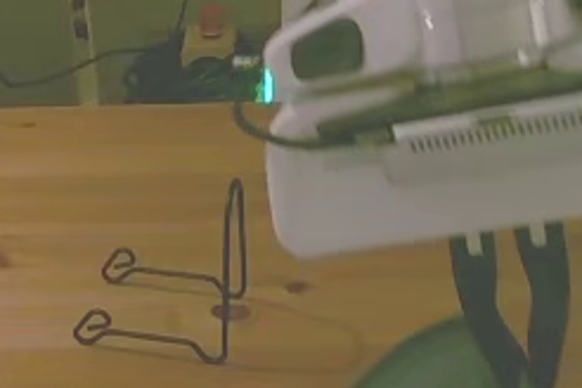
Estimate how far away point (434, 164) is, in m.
0.394
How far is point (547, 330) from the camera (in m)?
0.411
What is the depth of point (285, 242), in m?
0.420
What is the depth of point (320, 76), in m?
0.379
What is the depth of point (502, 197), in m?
0.391
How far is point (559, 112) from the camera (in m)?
0.379
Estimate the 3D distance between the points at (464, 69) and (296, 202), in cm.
9.3
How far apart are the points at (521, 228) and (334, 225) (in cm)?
8.0
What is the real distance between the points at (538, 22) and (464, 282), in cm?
12.4
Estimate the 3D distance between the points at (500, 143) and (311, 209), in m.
0.085
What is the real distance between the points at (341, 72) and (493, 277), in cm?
11.9
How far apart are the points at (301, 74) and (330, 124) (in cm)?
2.9
